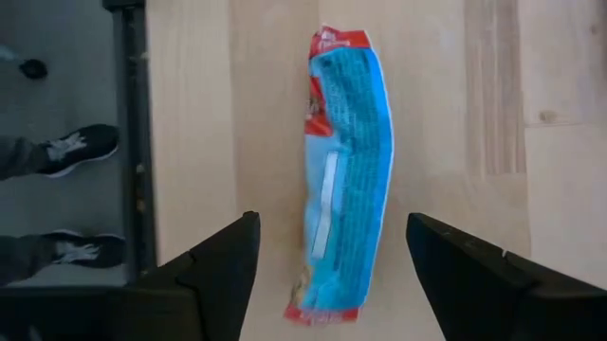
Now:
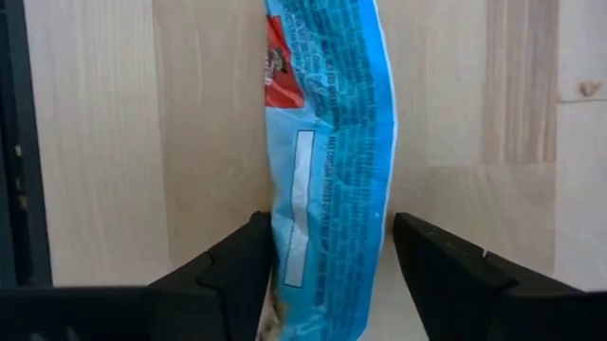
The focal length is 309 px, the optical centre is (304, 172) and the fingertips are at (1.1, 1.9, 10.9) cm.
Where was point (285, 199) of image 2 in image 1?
[316, 198]
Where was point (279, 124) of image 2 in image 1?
[314, 147]
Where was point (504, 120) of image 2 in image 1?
[483, 141]
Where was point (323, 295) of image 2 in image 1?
[338, 264]
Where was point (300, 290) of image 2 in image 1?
[322, 260]
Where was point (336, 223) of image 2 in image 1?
[350, 216]
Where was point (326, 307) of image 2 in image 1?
[340, 273]
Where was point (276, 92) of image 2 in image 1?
[313, 125]
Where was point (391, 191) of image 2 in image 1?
[388, 197]
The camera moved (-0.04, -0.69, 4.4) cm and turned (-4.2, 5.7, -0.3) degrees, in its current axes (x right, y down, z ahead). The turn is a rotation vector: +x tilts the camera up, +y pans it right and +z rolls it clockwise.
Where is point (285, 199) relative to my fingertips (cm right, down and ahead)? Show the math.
Match in image 1: (316, 198)
Lens distortion: small
Corrected for the turn = (316, 198) rotated by (4.2, -5.7, 0.3) degrees = (285, 175)
Disparity in y = 175 - 199 = -24 px
Pixels from centre = 175 - 172 = 3 px
Depth = (focal length * move down - pixels from centre * move ahead) / disparity = (309 * (-0.69) - 3 * 4.4) / (-24) = (-213.21 - 13.2) / (-24) = -226.41 / (-24) = 9.4 cm
Right of the camera = (x - centre x) * depth / focal length = (285 - 304) * 9.4 / 309 = -0.6 cm
Down from the camera = (y - centre y) * depth / focal length = (199 - 172) * 9.4 / 309 = 0.8 cm
Offset = (right, down, depth) - fingertips = (-0.6, 0.8, 9.4) - (1.1, 1.9, 10.9) = (-1.7, -1.1, -1.5) cm
Between the fingers? maybe
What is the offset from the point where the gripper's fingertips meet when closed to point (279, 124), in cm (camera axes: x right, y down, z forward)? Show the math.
Match in image 1: (314, 147)
Lens distortion: small
Corrected for the turn = (314, 147) rotated by (4.2, -5.7, 0.3) degrees = (283, 124)
Disparity in x = 283 - 279 = 4 px, too small to triangulate
Depth ≈ 9.0 cm
Right of the camera = (x - centre x) * depth / focal length = (279 - 304) * 9.0 / 309 = -0.7 cm
Down from the camera = (y - centre y) * depth / focal length = (124 - 172) * 9.0 / 309 = -1.4 cm
Offset = (right, down, depth) - fingertips = (-0.7, -1.4, 9.0) - (1.1, 1.9, 10.9) = (-1.8, -3.3, -1.9) cm
Between the fingers? no
